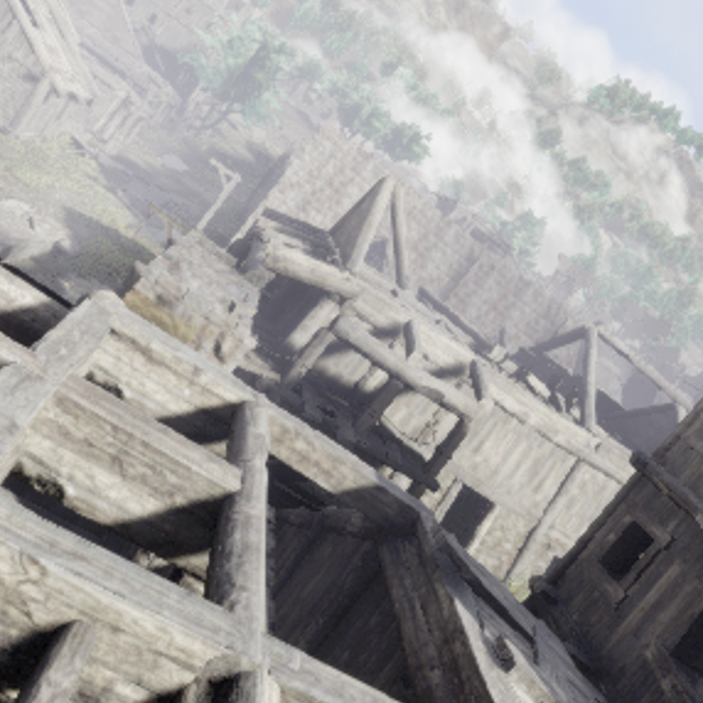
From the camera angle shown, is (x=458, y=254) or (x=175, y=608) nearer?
(x=175, y=608)

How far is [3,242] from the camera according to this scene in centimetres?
2480

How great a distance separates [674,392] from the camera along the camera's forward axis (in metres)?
28.6

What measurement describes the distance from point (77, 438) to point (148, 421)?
58cm

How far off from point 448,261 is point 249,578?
109 ft

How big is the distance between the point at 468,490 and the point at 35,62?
27236 mm

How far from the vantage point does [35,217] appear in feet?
97.6

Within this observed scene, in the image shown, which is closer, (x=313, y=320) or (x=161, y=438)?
(x=161, y=438)

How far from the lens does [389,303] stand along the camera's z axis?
22.4m

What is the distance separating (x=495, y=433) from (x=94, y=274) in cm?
1526

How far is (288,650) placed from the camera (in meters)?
5.23

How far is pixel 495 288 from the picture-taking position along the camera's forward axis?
38.3m

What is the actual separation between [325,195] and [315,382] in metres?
16.6

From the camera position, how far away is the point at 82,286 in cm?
2734

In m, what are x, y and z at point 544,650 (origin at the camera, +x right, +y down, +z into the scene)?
(2.19, 3.30, 8.74)

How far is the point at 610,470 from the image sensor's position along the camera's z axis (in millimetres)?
24176

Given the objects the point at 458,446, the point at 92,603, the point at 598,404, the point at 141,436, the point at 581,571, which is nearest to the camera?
the point at 92,603

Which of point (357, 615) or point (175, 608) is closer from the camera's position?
point (175, 608)

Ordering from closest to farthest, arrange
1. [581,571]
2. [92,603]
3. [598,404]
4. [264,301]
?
[92,603]
[581,571]
[264,301]
[598,404]

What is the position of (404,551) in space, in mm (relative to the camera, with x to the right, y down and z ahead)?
(686, 2358, 9515)

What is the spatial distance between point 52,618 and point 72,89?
38.8 m

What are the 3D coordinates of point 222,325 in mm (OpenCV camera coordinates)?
(-2154, -490, 14201)

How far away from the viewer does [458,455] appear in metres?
23.6
